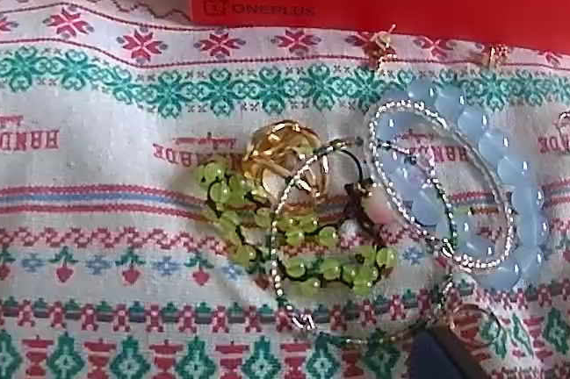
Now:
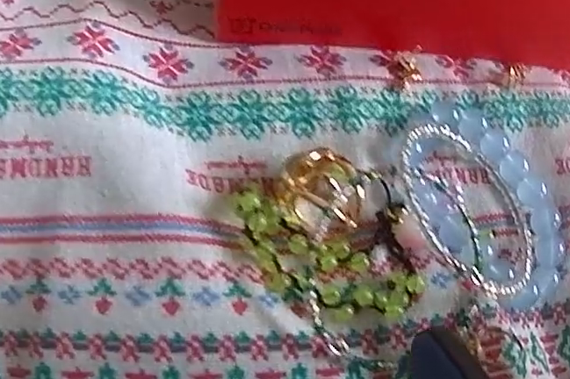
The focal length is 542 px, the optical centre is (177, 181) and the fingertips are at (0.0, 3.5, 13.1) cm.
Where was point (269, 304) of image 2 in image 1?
[232, 276]
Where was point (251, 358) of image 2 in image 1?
[212, 330]
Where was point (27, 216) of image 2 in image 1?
out of view
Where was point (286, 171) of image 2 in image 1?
[252, 144]
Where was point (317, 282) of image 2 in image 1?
[281, 254]
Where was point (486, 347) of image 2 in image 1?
[461, 326]
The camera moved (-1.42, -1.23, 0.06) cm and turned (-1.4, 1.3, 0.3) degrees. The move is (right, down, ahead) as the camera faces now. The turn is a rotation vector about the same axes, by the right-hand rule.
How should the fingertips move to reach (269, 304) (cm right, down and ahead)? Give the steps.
Same point in image 1: (232, 276)
Lens distortion: small
Without the rotation = (232, 276) rotated by (1.4, -1.3, -0.3) degrees = (220, 262)
Parallax in x = 220 - 269 = -49 px
Pixels from centre = 220 - 177 = 43 px
Depth = (focal length · move right - pixels from centre · move ahead) / parallax = (542 · (-1.42) - 43 · 0.06) / (-49) = (-769.64 - 2.58) / (-49) = -772.22 / (-49) = 15.8 cm
Right of the camera ≈ 2.8 cm
Down from the camera ≈ 3.7 cm
Offset = (right, down, depth) - fingertips = (2.8, 3.7, 15.8) - (0.0, 3.5, 13.1) = (2.8, 0.2, 2.7) cm
Would closing now pinch that exact spot? no
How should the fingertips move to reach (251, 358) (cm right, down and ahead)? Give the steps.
Same point in image 1: (212, 330)
Lens distortion: small
Without the rotation = (212, 330) rotated by (1.4, -1.3, -0.3) degrees = (200, 316)
Parallax in x = 200 - 251 = -51 px
Pixels from centre = 200 - 177 = 23 px
Depth = (focal length · move right - pixels from centre · move ahead) / parallax = (542 · (-1.42) - 23 · 0.06) / (-51) = (-769.64 - 1.38) / (-51) = -771.02 / (-51) = 15.1 cm
Right of the camera ≈ 2.2 cm
Down from the camera ≈ 5.2 cm
Offset = (right, down, depth) - fingertips = (2.2, 5.2, 15.1) - (0.0, 3.5, 13.1) = (2.2, 1.7, 2.0) cm
Would closing now pinch that exact spot? no
